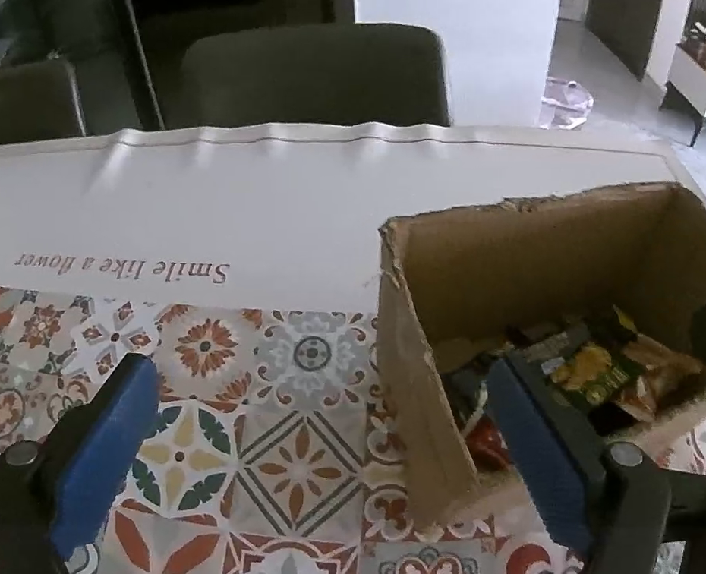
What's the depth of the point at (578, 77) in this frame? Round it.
2.21 metres

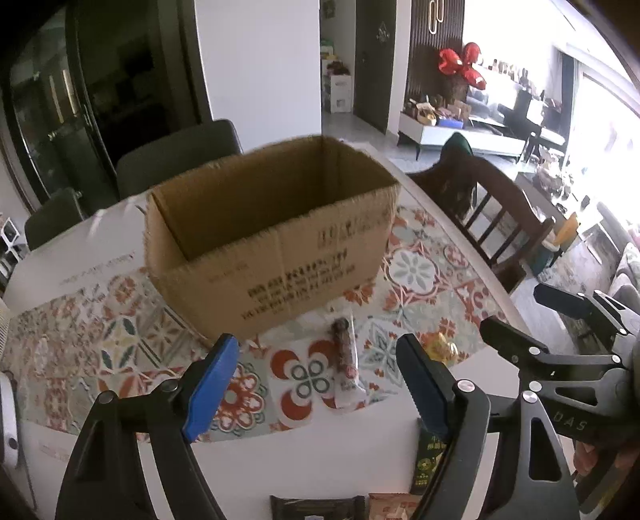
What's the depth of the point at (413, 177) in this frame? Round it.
0.57 metres

